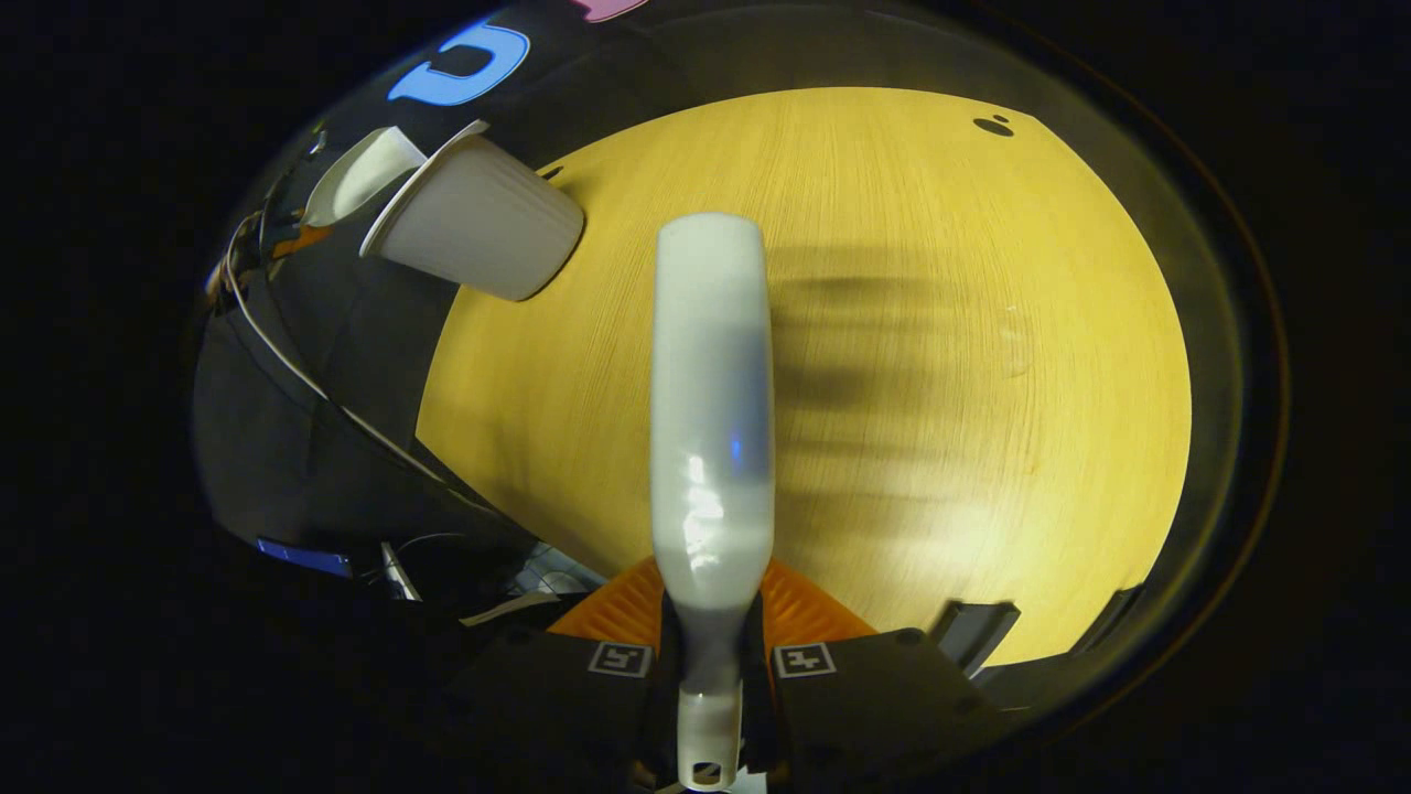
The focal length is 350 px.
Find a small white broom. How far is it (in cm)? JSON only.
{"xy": [711, 407], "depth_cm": 9.3}
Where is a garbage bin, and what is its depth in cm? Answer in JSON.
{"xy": [478, 221], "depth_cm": 25.0}
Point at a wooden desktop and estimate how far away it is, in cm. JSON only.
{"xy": [937, 386], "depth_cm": 19.7}
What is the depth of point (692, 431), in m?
0.09
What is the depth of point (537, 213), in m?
0.31
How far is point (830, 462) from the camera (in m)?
0.22
